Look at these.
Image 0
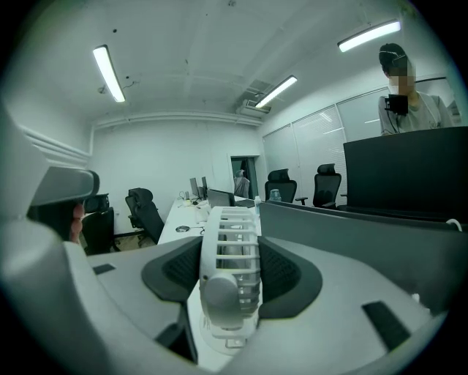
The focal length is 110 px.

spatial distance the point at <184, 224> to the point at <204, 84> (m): 3.01
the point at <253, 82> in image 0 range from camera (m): 2.31
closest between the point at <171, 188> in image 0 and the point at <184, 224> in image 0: point at <184, 224> in image 0
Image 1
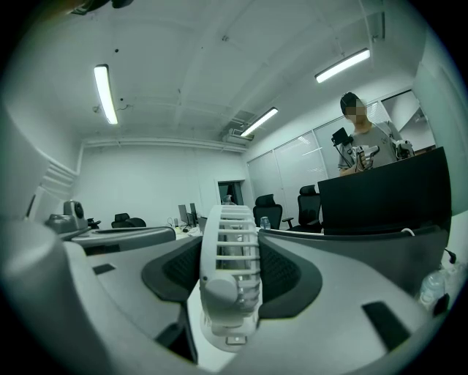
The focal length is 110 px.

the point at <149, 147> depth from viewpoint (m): 2.43
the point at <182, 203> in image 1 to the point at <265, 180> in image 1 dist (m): 2.43
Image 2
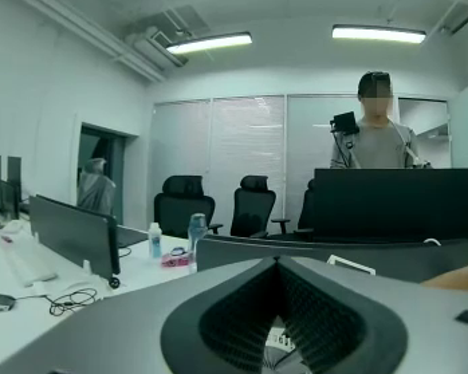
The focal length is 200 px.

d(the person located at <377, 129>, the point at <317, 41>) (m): 2.47
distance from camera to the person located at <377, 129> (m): 0.87
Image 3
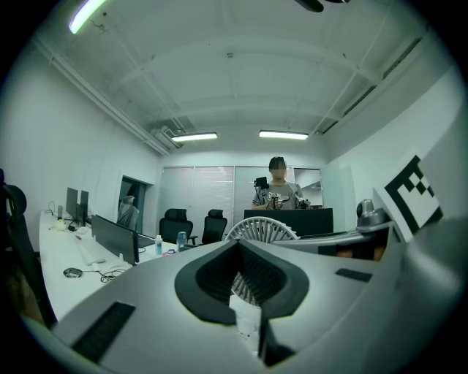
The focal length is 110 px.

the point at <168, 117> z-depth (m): 2.46
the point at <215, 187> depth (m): 2.92
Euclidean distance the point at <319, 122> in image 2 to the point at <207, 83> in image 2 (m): 1.88
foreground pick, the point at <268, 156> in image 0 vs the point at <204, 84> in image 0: point at <204, 84> in image 0
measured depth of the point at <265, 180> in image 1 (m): 3.30
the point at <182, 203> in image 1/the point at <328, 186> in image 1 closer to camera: point at <328, 186> in image 1
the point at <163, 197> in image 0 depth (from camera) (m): 2.43
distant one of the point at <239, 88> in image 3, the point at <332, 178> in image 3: point at <332, 178> in image 3
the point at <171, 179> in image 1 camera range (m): 2.65
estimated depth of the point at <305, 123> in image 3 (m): 2.69
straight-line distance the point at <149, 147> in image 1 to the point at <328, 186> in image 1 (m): 3.47
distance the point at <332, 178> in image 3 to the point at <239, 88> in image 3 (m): 3.08
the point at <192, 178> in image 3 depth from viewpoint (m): 3.01
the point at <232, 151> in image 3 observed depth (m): 3.07
